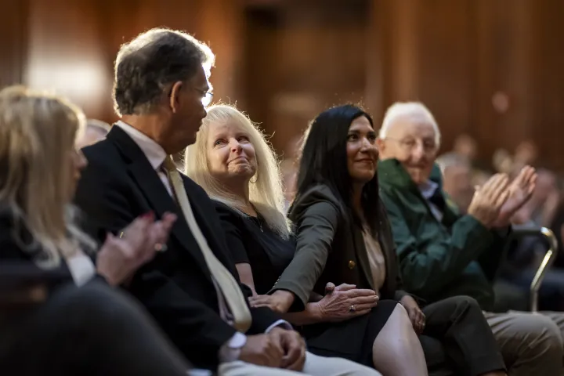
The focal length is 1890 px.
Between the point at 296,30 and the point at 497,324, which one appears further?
the point at 296,30

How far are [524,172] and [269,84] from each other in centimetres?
1273

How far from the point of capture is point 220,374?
4039 mm

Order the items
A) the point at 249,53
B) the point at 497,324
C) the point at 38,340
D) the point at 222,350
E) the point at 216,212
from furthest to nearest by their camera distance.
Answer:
the point at 249,53 > the point at 497,324 > the point at 216,212 > the point at 222,350 > the point at 38,340

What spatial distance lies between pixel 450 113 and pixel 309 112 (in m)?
2.74

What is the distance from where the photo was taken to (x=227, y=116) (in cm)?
562

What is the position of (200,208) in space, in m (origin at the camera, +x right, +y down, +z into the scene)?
(-0.20, 0.05, 4.55)

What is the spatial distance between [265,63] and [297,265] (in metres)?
14.3

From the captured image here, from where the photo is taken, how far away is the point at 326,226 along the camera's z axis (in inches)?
216

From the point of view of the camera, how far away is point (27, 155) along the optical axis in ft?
11.2

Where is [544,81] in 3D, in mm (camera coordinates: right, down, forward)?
(2326, -946, 16734)

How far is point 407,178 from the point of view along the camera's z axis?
6.89 metres

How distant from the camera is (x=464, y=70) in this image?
55.4ft

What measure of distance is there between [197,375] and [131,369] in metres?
0.66

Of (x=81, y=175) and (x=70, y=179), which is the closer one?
(x=70, y=179)

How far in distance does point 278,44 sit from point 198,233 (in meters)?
15.0

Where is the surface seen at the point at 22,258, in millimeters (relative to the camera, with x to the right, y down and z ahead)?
(-458, 125, 3334)

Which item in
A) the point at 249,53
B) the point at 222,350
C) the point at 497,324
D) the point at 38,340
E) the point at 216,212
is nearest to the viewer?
the point at 38,340

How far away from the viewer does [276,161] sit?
6086 mm

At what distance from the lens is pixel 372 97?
56.3 ft

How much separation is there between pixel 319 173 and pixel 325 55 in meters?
13.5

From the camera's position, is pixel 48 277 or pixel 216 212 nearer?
pixel 48 277

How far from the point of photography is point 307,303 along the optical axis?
17.3 ft
